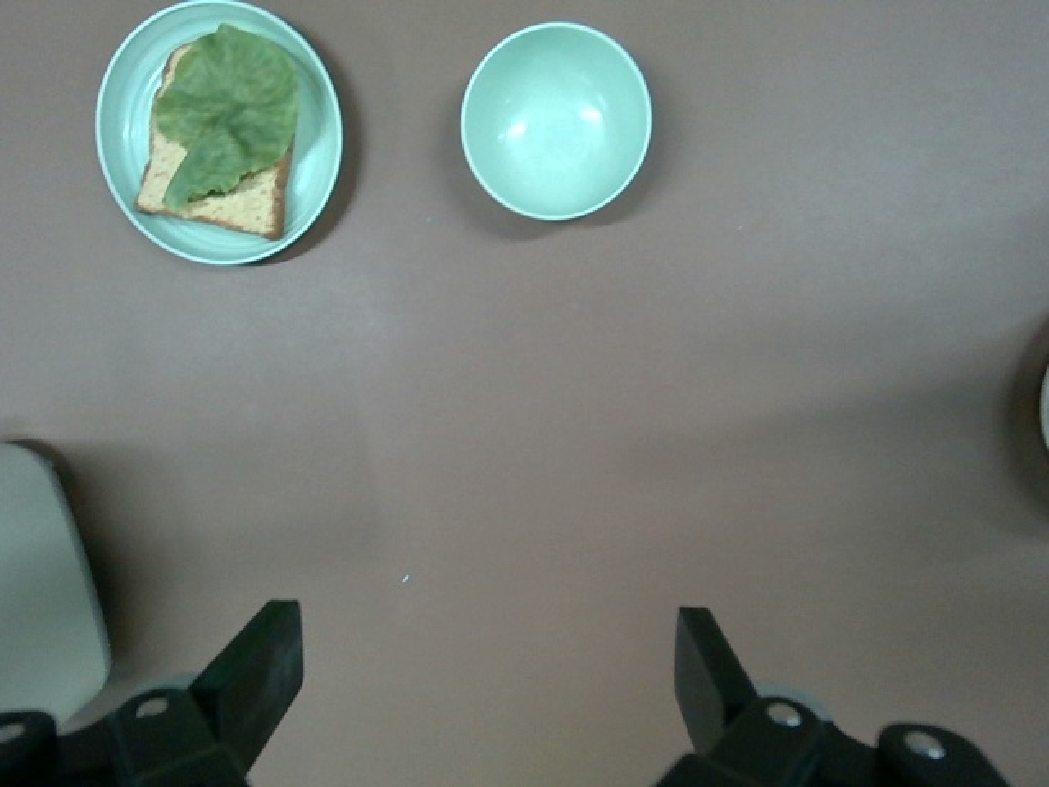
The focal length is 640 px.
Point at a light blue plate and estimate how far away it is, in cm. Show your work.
Position in the image: (136, 66)
Endpoints: (95, 132), (341, 132)
Apparent size = 341 - 95 = 246 px
Physical size ≈ 19.7 cm
Distance = focal length · physical size / apparent size = 640 · 19.7 / 246 = 51.3 cm
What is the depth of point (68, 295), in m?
0.542
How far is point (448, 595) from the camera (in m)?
0.560
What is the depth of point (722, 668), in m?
0.120
